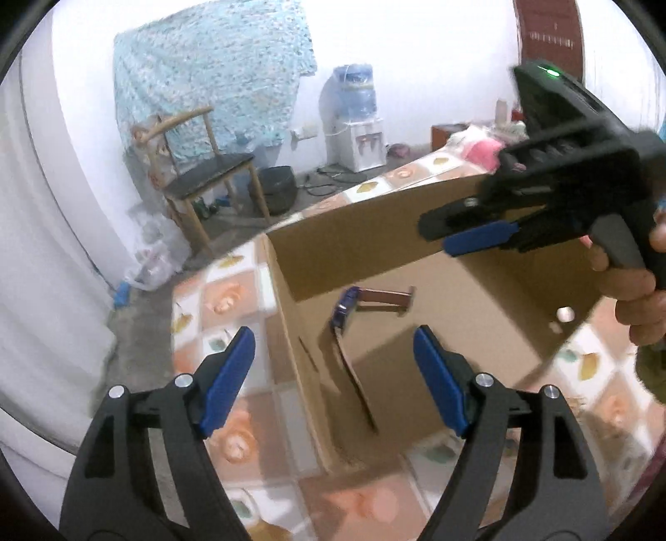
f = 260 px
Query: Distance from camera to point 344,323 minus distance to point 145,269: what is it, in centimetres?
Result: About -73cm
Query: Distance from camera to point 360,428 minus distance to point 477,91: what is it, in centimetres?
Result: About -147cm
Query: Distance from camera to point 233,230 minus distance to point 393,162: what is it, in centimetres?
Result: About -38cm
